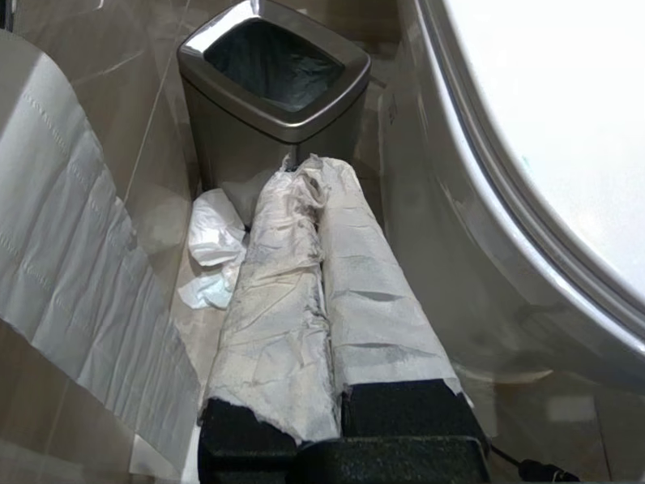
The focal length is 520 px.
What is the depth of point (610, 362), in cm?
37.0
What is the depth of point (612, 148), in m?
0.38
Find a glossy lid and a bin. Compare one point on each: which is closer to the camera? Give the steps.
Glossy lid: pixel (609, 9), depth ≈ 45.5 cm
Bin: pixel (275, 74), depth ≈ 78.0 cm
Comparison: 45.5 < 78.0
Closer: glossy lid
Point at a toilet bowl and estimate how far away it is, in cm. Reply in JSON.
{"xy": [580, 102], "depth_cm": 40.3}
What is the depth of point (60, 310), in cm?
24.0
